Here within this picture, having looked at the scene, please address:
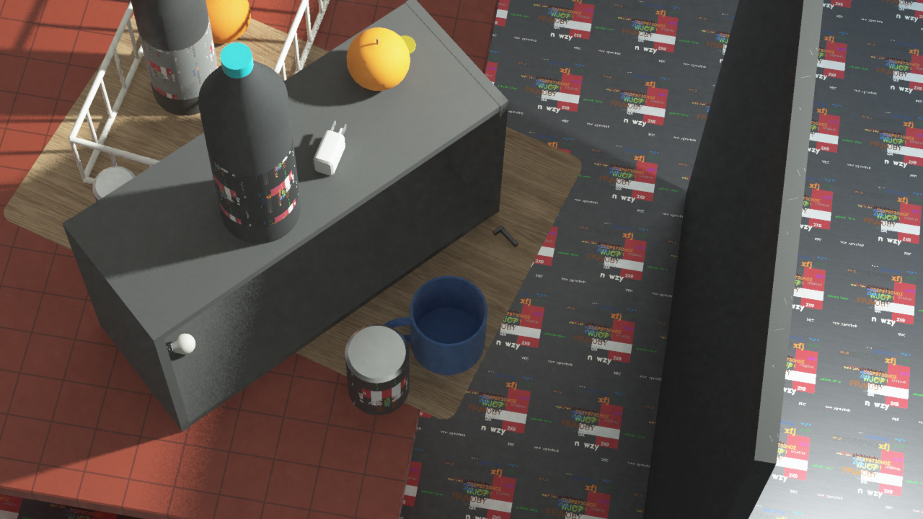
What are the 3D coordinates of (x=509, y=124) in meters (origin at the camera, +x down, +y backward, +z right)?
(-0.248, -3.456, 0.088)

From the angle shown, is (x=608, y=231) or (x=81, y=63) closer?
(x=81, y=63)

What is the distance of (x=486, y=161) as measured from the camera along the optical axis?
2.27m

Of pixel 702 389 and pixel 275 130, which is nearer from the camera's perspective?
pixel 275 130

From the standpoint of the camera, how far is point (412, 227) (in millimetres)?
2345

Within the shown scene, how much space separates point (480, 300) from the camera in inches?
87.90

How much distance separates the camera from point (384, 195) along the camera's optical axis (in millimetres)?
2364

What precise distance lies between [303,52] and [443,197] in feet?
0.92

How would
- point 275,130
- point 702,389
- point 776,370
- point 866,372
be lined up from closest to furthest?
1. point 776,370
2. point 275,130
3. point 702,389
4. point 866,372

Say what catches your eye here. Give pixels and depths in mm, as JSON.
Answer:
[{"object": "bulb", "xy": [182, 344], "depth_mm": 2244}, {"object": "hex key", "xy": [505, 234], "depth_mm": 2350}]

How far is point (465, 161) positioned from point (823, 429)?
1.15 m

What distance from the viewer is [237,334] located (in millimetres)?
2277

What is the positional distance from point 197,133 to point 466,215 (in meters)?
0.37

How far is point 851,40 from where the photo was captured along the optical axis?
3.55 metres

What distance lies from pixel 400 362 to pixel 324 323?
165 millimetres

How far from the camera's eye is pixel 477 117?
2.12 metres

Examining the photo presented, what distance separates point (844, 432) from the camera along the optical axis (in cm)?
320.6

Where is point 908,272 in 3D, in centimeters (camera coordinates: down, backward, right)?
(2.4, -334.1, 79.3)
